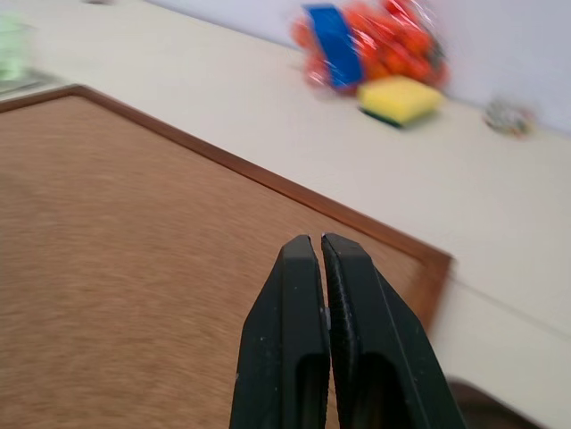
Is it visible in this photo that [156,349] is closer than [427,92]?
Yes

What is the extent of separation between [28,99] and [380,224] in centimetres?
34.2

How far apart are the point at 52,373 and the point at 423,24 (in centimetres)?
54.1

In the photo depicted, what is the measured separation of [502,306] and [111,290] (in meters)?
0.229

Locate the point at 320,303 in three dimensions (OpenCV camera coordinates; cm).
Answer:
(0.8, 1.7, 6.8)

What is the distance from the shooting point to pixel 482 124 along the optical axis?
0.471 metres

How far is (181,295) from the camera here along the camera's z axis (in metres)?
0.183

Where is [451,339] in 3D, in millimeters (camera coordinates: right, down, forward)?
(94, 68, 190)

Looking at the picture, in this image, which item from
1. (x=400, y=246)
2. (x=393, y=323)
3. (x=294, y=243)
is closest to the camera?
(x=393, y=323)

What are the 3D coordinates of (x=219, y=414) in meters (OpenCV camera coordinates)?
(-0.025, 0.080, 0.140)

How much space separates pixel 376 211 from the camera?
274 millimetres

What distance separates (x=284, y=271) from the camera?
3.03 inches

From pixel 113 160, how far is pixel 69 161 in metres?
0.031

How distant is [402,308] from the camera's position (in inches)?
2.70

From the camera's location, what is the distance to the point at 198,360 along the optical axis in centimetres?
15.6

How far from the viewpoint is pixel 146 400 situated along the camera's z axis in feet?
0.459

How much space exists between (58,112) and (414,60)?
41.1cm

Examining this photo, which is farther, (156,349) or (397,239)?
(397,239)

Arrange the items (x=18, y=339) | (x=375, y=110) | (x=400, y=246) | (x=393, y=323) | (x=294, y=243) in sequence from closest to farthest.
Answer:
1. (x=393, y=323)
2. (x=294, y=243)
3. (x=18, y=339)
4. (x=400, y=246)
5. (x=375, y=110)

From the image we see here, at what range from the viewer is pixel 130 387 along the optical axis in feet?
0.469

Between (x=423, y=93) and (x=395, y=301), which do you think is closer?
(x=395, y=301)

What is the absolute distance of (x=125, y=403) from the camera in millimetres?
138

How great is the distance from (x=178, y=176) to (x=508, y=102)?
45.3 cm
